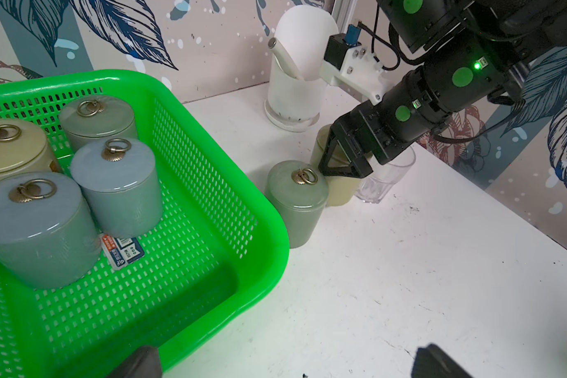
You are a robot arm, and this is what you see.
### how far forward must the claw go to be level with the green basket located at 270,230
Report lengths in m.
0.173 meters

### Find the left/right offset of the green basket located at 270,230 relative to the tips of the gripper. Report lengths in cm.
left 1.8 centimeters

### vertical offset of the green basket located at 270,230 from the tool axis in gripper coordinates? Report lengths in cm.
down 6.5 centimeters

